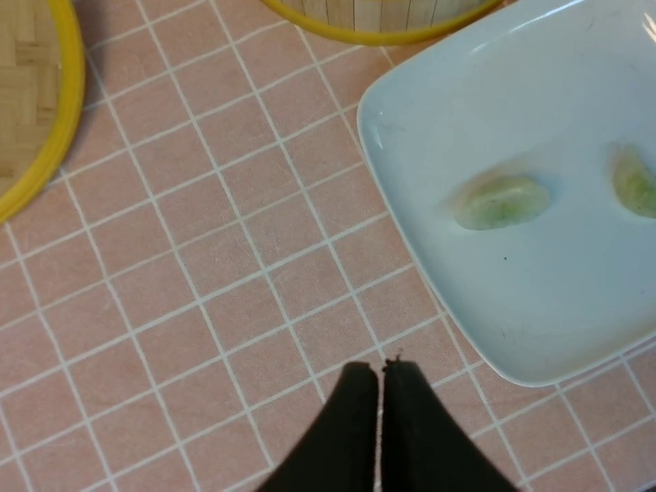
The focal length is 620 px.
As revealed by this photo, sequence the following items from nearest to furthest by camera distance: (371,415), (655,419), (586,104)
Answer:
(371,415)
(655,419)
(586,104)

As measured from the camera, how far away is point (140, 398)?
0.409 metres

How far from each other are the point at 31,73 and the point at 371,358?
0.296m

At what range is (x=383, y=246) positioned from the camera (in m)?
0.418

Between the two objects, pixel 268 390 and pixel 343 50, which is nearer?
pixel 268 390

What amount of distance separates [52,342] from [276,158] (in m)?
0.190

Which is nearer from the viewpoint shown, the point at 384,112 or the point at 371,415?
the point at 371,415

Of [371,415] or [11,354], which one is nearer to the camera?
[371,415]

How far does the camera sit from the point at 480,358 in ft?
1.327

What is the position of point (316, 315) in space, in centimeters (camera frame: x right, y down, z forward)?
(-0.7, 4.6, 41.3)

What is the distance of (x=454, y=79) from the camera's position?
429 millimetres

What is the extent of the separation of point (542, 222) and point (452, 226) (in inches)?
2.42

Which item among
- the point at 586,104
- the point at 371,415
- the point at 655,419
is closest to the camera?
the point at 371,415

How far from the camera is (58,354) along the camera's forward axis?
416 millimetres

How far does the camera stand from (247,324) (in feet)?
1.358

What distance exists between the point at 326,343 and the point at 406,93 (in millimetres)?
178

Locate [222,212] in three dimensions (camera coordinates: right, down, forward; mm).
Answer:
(-72, -23, 427)

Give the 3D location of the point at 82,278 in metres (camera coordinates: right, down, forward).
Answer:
(-0.163, 0.022, 0.423)

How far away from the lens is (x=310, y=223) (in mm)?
423

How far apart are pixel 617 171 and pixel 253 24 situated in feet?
0.903

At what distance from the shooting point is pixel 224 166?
1.417 ft

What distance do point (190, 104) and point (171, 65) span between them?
0.032 m

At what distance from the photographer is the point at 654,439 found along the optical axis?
39.3 cm
